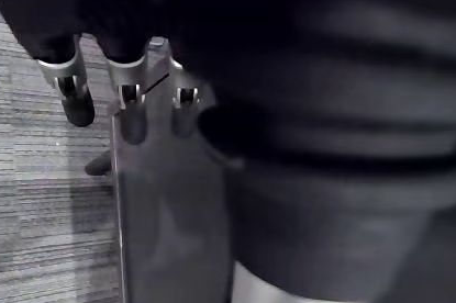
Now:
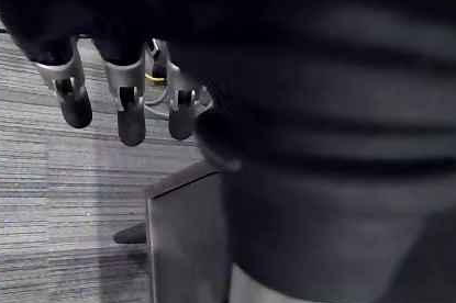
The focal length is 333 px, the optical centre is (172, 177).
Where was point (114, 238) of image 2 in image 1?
[86, 169]
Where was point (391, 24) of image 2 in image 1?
on the gripper
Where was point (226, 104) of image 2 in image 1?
on the gripper
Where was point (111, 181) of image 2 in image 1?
hidden
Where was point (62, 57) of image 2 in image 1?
on the gripper
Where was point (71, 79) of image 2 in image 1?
on the gripper
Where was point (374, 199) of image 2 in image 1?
on the gripper
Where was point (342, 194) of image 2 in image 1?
on the gripper
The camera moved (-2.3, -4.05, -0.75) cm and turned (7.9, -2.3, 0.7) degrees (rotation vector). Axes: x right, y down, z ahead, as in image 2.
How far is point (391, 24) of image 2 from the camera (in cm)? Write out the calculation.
In image 1: it moves with the camera, so can't triangulate
Estimated depth ≈ 4.9 cm
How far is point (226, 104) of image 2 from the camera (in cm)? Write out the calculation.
In image 1: it moves with the camera, so can't triangulate
Estimated depth ≈ 7.0 cm
